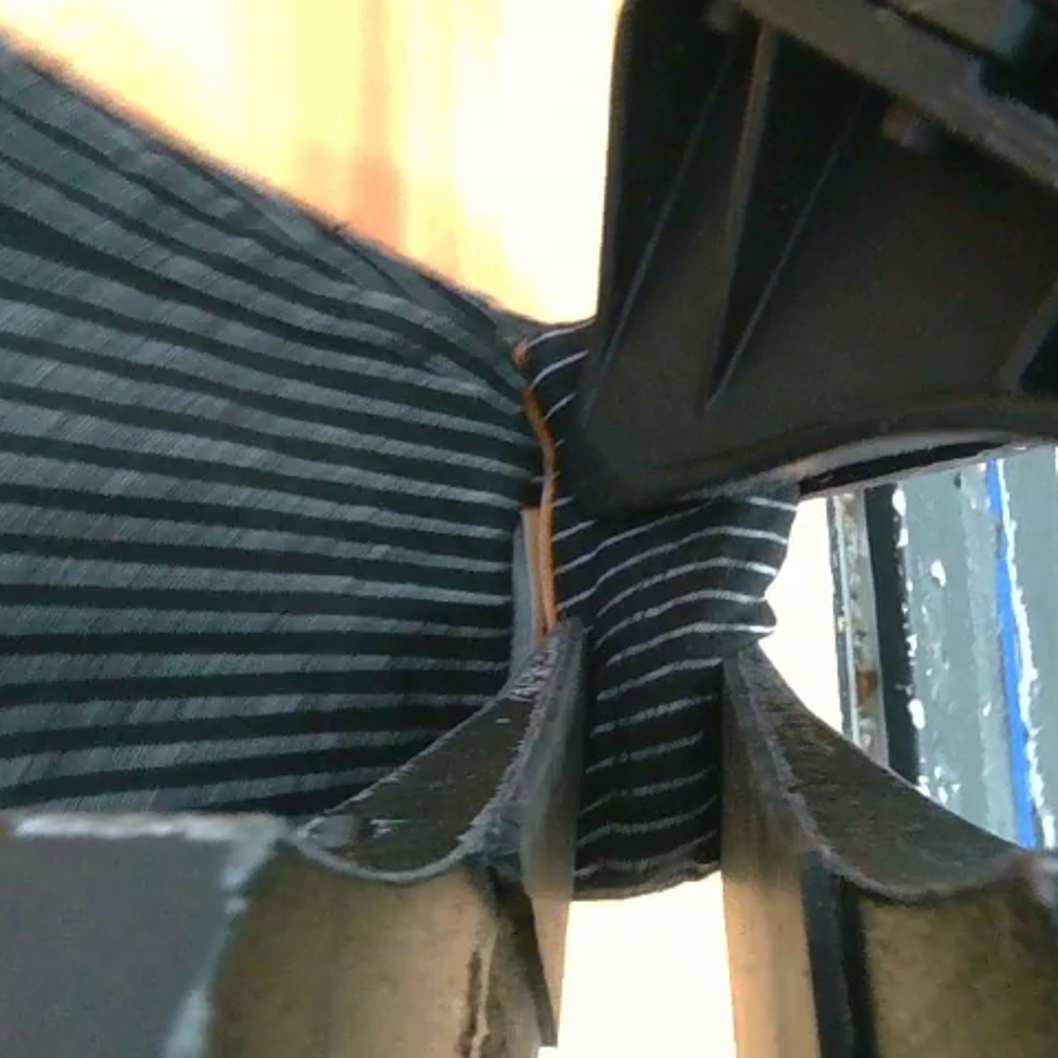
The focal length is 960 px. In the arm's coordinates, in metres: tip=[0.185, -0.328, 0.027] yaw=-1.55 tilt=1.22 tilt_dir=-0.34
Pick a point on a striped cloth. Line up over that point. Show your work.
Striped cloth: pixel (124, 450)
Where the gripper would land: (555, 655)
Error right in the image ≈ -0.072 m
Error up in the image ≈ 0.021 m
Image right, in the arm's axes = (cos(yaw), sin(yaw)) = (cos(-1.55), sin(-1.55)) = (0.021, -1.000)
Image up, in the arm's axes = (-sin(yaw), cos(yaw)) = (1.000, 0.021)
Move = error right · image right + error up · image up = -0.072 · (0.021, -1.000) + 0.021 · (1.000, 0.021) = (0.019, 0.072) m
Target = tip + move = (0.185, -0.328) + (0.019, 0.072) = (0.204, -0.256) m
Length of the move = √(0.019² + 0.072²) = 0.074 m
Lined up already (within 0.02 m)? 0.074 ≥ 0.02, so no
